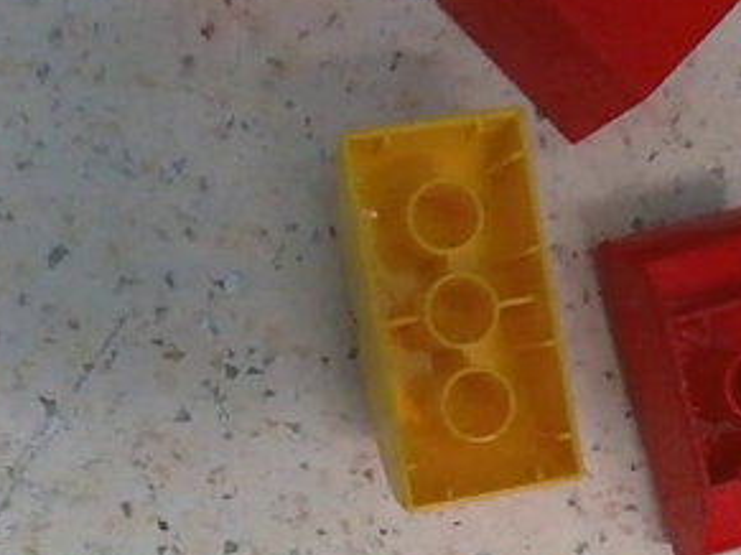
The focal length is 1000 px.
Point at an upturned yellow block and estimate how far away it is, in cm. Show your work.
Position in the image: (459, 309)
Endpoints: (424, 124), (487, 498)
Size in the image = √((487 − 424)² + (498 − 124)²) = 379 px
Real size ≈ 6.4 cm
Distance = focal length × real size ÷ size in the image = 1000 × 6.4 ÷ 379 = 16.9 cm
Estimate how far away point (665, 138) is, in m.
0.193
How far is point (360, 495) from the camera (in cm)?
18.6
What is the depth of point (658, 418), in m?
0.184
